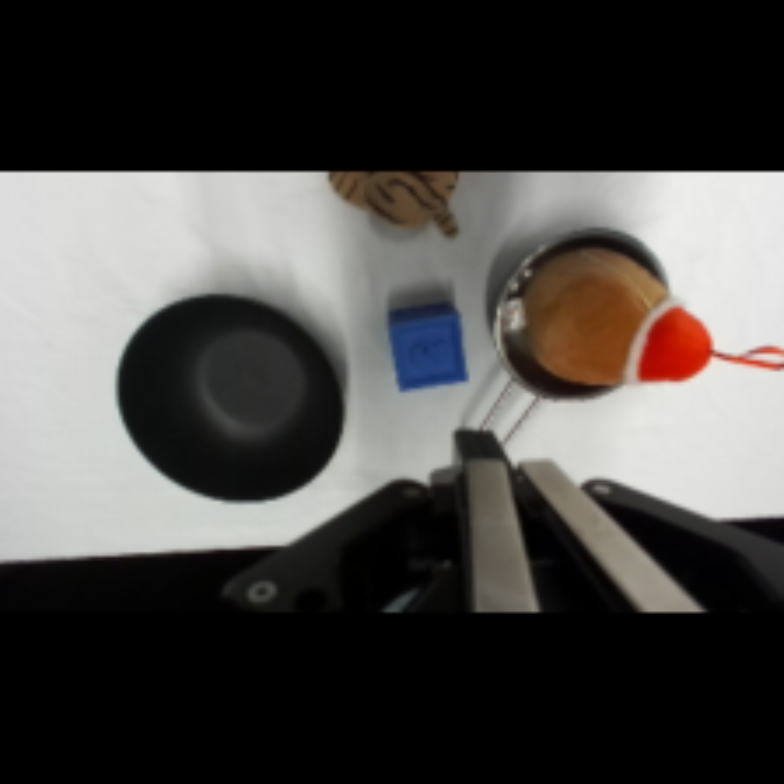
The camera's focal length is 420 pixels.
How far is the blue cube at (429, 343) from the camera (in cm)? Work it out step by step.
Real span: about 5.2 cm
Opposite edges: (394, 349), (460, 339)
Span in pixels = sqrt((460 - 394)^2 + (349 - 339)^2) = 67 px
Distance = focal length * real span / span in pixels = 420 * 5.2 / 67 = 32.6 cm
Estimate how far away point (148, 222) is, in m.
0.340
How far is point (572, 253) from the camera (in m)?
0.319
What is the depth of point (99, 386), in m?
0.391
